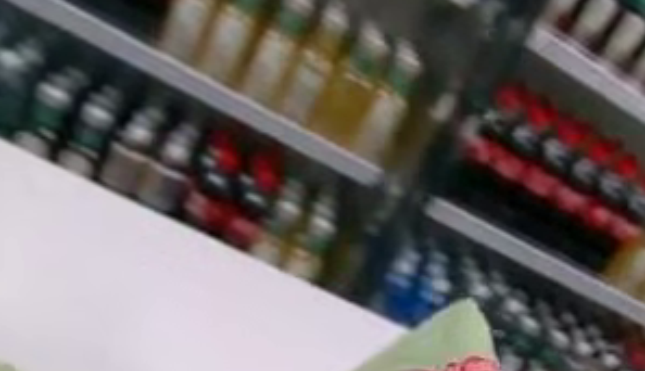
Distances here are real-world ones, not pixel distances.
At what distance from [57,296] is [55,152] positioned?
3.193ft

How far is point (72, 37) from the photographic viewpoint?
149.8 cm

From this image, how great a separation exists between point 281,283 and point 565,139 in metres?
0.940

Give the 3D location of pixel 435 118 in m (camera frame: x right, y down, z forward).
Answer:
(0.197, -0.114, 1.238)

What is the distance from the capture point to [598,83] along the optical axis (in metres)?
1.317

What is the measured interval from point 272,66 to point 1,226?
33.82 inches

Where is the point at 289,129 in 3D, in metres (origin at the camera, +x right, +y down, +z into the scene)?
(-0.052, -0.096, 1.315)

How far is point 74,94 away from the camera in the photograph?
1388 millimetres

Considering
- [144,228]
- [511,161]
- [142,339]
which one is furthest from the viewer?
[511,161]

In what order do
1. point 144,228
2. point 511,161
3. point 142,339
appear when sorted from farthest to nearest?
1. point 511,161
2. point 144,228
3. point 142,339

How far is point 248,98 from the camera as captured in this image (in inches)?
52.30

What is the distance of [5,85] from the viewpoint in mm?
1319

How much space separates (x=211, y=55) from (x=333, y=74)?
0.689ft

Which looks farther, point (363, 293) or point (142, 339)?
point (363, 293)

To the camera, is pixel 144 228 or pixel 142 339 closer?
pixel 142 339

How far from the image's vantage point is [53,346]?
41.5 centimetres

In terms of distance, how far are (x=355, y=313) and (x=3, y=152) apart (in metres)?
0.295

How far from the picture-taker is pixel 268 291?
1.906 ft

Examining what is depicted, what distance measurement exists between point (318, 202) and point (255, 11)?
0.395m

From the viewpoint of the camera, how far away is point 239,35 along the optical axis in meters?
1.297

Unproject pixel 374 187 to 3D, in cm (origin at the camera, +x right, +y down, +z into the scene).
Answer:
(10.0, 0.6, 134.4)

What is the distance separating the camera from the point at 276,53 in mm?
1305
